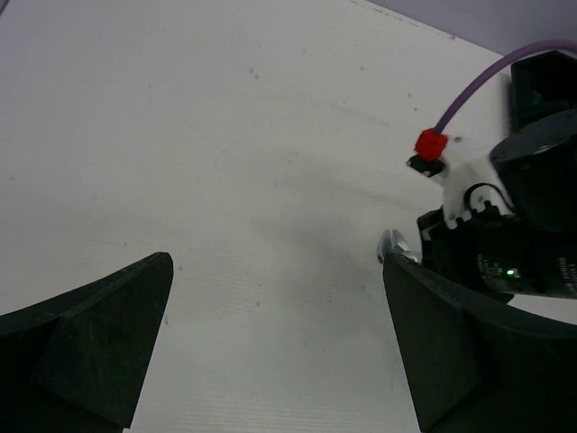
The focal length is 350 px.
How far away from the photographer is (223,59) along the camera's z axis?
0.480m

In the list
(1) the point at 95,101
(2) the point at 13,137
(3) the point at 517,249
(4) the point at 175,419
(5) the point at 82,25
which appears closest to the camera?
(3) the point at 517,249

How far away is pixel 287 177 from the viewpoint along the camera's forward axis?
0.449 meters

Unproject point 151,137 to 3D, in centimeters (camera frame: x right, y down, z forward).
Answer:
(-16.4, -9.9, 41.3)

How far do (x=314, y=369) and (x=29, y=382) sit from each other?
348 mm

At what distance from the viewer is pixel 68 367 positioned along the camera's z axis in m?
0.081

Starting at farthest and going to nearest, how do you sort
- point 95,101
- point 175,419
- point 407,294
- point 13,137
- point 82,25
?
point 82,25
point 95,101
point 13,137
point 175,419
point 407,294

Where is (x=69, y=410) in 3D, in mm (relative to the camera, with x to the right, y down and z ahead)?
(-52, 45, 83)

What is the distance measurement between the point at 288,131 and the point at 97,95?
9.25 inches

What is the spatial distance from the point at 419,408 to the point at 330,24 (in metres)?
0.591

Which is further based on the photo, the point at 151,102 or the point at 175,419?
the point at 151,102

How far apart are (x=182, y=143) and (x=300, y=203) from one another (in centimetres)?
16.0

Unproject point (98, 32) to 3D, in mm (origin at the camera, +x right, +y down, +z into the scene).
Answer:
(-241, -238, 437)

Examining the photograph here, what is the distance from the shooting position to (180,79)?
44.9 centimetres

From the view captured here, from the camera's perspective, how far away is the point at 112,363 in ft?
0.331

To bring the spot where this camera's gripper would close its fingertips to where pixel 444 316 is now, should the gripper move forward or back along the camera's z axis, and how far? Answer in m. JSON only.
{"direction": "back", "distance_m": 0.058}

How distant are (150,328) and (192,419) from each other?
26.0 centimetres

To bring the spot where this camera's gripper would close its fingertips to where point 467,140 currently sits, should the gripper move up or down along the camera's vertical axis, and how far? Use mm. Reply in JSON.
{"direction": "up", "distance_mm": 80}

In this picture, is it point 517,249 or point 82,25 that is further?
point 82,25

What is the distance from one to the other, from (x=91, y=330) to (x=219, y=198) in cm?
33.0

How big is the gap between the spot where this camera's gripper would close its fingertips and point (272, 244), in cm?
26.6

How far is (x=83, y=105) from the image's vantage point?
1.315 feet

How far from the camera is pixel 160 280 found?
0.454ft

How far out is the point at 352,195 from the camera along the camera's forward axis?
1.542 ft

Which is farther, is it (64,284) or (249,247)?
(249,247)

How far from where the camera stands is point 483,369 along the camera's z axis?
0.241ft

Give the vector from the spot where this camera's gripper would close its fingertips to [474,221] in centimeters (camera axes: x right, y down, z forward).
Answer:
(14.4, -1.6, 11.4)
